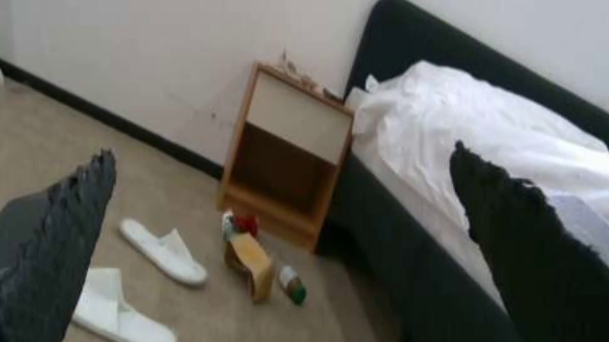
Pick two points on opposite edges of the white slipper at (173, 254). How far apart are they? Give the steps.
True size ~ 25.1 cm
Edges: (136, 220), (204, 282)
Apparent size = sqrt((204 - 136)**2 + (282 - 220)**2) = 92 px
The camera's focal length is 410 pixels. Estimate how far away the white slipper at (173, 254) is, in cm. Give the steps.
Depth = focal length * true size / apparent size = 410 * 25.1 / 92 = 111.9 cm
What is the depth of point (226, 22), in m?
1.744
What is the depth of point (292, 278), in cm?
121.2
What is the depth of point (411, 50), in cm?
173.3
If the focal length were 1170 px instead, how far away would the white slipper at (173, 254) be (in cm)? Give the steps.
Depth = focal length * true size / apparent size = 1170 * 25.1 / 92 = 319.2 cm
